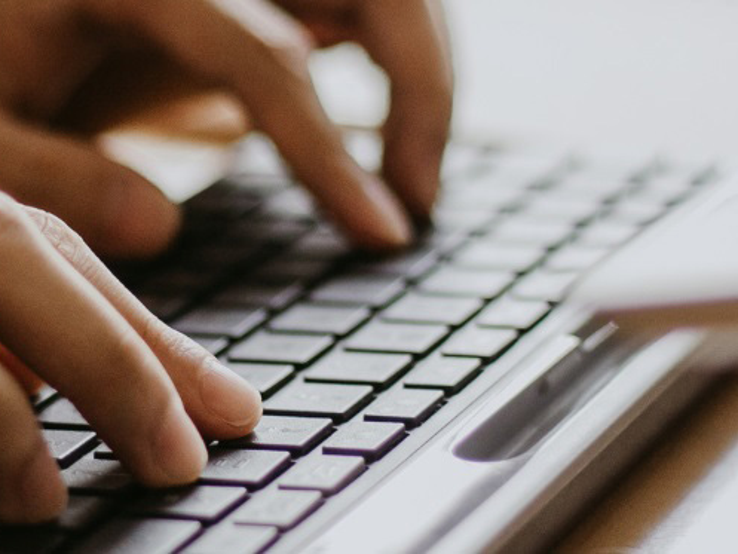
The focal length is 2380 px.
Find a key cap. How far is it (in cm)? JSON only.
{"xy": [192, 504], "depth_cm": 30.5}
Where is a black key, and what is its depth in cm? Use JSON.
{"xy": [431, 309], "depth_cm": 38.8}
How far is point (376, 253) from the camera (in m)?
0.438
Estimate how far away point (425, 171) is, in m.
0.473
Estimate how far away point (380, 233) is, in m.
0.436
